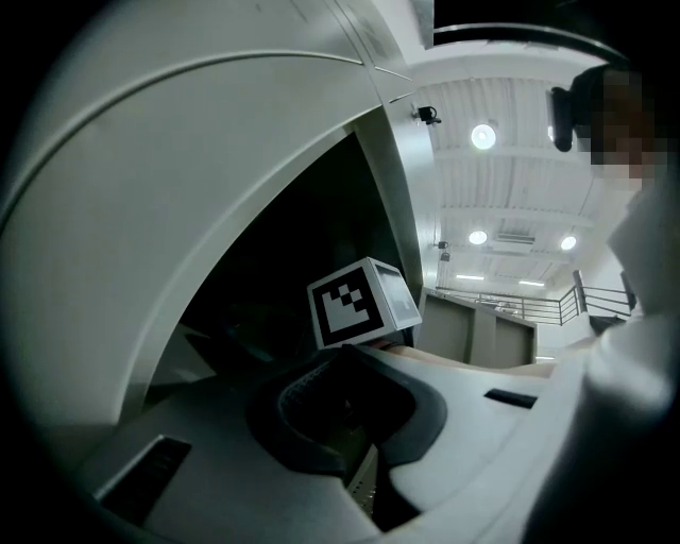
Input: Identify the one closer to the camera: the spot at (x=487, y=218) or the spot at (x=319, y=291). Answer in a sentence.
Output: The closer one is the spot at (x=319, y=291).
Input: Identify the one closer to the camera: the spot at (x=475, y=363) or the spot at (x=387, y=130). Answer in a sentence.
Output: The closer one is the spot at (x=387, y=130).
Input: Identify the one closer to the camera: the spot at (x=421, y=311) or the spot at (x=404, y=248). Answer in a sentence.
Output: The closer one is the spot at (x=404, y=248).
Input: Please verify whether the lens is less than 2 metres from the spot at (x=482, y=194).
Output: no
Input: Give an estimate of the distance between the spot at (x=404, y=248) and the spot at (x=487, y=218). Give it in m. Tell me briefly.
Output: 5.104 metres
